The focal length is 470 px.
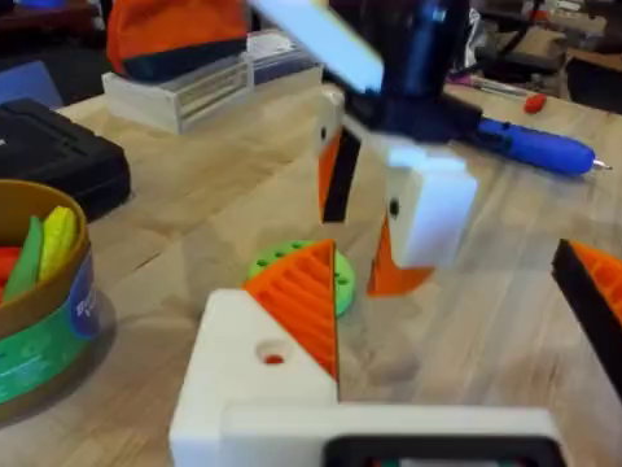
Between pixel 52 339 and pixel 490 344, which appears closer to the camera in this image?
pixel 52 339

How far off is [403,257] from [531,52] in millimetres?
1409

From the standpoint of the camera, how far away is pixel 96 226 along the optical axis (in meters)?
0.45

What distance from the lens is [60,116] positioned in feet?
1.61

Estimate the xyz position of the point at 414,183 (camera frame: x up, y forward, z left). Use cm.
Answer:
(2.8, 26.0, -5.8)

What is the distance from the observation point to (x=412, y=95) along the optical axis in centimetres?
26.4

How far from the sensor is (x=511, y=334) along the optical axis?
1.240 ft

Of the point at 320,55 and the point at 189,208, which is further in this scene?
the point at 189,208

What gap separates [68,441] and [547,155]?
1.907 ft

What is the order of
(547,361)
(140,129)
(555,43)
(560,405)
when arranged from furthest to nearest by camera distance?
(555,43), (140,129), (547,361), (560,405)

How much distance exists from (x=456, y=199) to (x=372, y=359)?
0.492ft

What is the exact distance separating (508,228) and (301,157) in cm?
25.8

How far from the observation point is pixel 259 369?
0.13 metres

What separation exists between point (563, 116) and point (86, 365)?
780mm

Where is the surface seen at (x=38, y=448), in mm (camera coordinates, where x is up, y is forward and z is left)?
(-126, 285, 160)

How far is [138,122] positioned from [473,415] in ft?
2.02

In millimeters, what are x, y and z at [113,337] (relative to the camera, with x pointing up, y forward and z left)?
(-76, 352, 144)

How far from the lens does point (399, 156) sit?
0.26 meters

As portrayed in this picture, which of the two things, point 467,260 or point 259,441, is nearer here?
point 259,441

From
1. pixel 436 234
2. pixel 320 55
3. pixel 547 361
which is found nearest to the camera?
pixel 320 55

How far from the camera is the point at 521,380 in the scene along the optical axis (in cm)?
34.2

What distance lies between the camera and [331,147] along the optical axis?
34.5cm

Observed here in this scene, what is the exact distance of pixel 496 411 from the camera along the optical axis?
0.10 meters
